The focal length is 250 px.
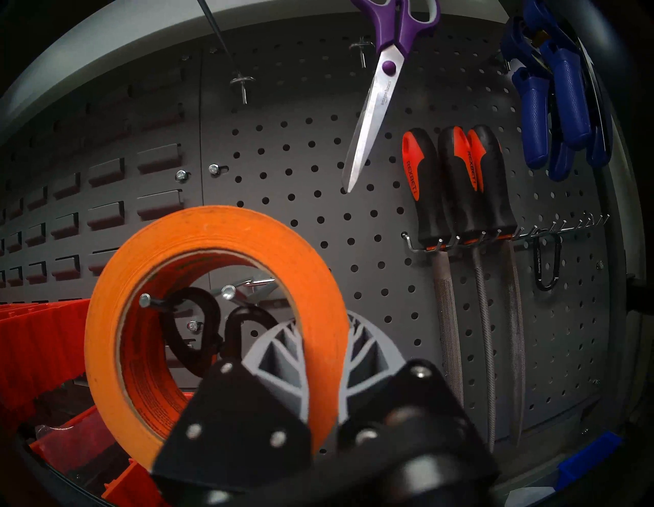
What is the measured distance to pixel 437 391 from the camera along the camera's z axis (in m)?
0.067

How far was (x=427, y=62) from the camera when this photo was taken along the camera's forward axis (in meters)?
0.241

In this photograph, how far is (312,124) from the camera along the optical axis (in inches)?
9.44

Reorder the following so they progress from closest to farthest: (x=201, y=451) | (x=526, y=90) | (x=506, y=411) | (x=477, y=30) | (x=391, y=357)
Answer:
(x=201, y=451)
(x=391, y=357)
(x=526, y=90)
(x=506, y=411)
(x=477, y=30)

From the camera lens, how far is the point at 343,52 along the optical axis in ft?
0.800

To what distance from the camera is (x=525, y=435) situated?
0.215 meters

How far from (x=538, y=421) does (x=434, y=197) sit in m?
0.279

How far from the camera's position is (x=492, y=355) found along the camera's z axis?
0.660 ft

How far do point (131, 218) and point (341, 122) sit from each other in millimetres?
239

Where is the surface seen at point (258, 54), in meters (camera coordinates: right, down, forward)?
(-0.071, -0.217, 0.246)

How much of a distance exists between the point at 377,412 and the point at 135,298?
9.8 centimetres

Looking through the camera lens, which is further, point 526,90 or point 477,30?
point 477,30

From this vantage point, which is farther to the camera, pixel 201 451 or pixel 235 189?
pixel 235 189

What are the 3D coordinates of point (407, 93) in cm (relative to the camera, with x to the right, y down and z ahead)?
(8.7, -16.3, 24.0)

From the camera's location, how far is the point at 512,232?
19.9 centimetres

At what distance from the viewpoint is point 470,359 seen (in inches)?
8.67

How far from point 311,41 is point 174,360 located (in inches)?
14.45
